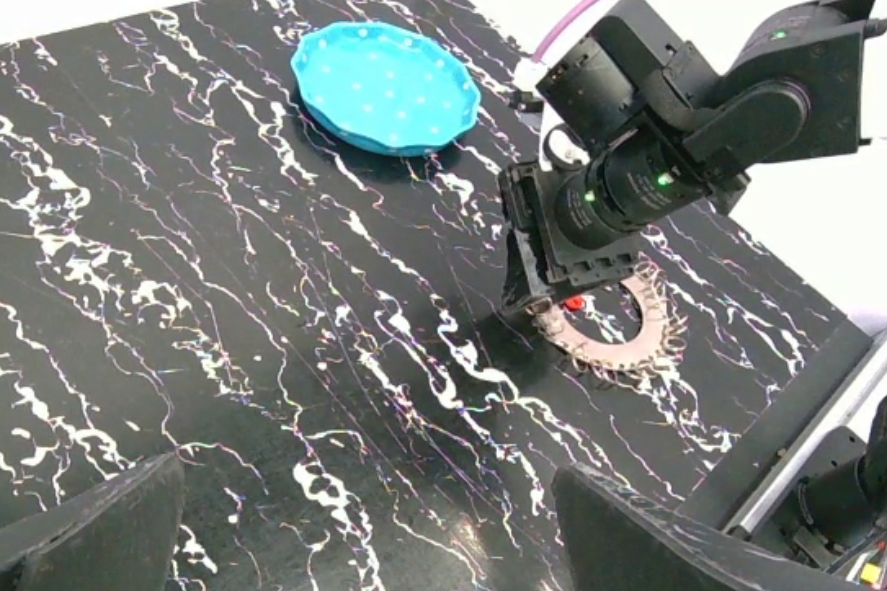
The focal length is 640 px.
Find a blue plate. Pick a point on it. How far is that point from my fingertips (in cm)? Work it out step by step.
Where the fingertips would meet: at (373, 473), depth ≈ 14.9 cm
Blue plate: at (381, 84), depth ≈ 66.6 cm
Ahead = object depth − fingertip depth = 66.6 − 14.9 = 51.7 cm
Right of the fingertips ≈ 0.2 cm
Down from the fingertips ≈ -34.2 cm
Total distance = √(ahead² + right² + down²) = √(51.7² + 0.2² + (-34.2)²) = 62.0 cm
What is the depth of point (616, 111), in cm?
36.3
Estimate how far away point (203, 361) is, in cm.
46.8
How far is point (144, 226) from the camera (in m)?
0.517
